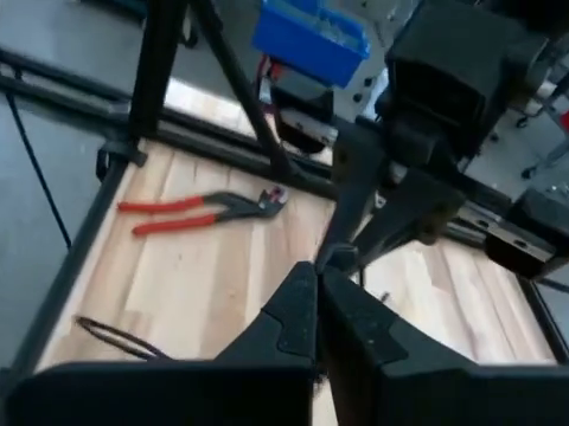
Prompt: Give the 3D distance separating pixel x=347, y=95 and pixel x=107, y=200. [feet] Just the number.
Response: 8.1

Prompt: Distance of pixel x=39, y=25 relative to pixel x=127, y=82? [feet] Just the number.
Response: 1.7

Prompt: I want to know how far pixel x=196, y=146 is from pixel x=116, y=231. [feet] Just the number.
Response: 0.6

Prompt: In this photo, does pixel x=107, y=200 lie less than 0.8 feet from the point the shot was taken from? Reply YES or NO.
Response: NO

